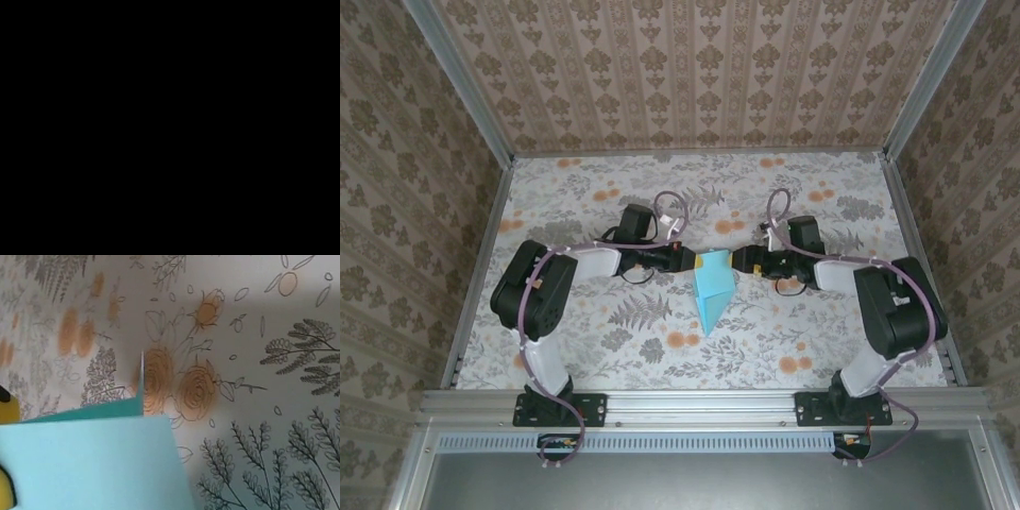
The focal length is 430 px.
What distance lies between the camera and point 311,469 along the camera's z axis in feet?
0.46

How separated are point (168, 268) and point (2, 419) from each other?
126 mm

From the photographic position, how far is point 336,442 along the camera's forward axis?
0.13 metres

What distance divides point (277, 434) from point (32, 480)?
0.09 metres

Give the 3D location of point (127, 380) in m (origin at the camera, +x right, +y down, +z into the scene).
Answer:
(-0.025, -0.001, 0.258)

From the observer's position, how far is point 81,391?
1.030ft

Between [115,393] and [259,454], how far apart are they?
130mm

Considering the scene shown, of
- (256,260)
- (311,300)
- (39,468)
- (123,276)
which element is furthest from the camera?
(123,276)

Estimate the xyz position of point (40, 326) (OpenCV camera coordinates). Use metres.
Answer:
(-0.124, -0.053, 0.425)

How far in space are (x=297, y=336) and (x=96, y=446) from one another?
0.09 m

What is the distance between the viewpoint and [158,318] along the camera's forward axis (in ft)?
0.79

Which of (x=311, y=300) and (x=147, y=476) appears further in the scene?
(x=311, y=300)

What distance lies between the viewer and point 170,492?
0.340 ft

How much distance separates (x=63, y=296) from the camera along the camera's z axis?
379 mm

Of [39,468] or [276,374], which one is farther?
[276,374]

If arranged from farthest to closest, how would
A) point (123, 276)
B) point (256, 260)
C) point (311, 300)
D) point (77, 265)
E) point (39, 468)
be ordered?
point (77, 265)
point (123, 276)
point (256, 260)
point (311, 300)
point (39, 468)

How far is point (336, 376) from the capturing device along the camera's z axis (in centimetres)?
13.8

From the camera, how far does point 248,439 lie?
167 mm

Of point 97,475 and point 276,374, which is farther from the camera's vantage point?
point 276,374

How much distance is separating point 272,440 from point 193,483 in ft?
0.16

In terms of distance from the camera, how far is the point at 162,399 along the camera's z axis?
22.3 centimetres

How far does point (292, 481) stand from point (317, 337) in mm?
51

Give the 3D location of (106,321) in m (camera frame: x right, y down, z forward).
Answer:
(-0.042, -0.041, 0.297)
